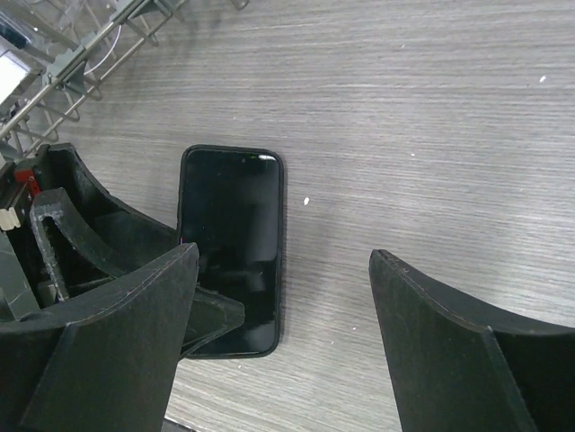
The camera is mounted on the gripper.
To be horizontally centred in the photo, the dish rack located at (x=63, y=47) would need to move right.
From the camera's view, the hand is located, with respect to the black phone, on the right.
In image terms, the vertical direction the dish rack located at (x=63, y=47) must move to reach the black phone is down.
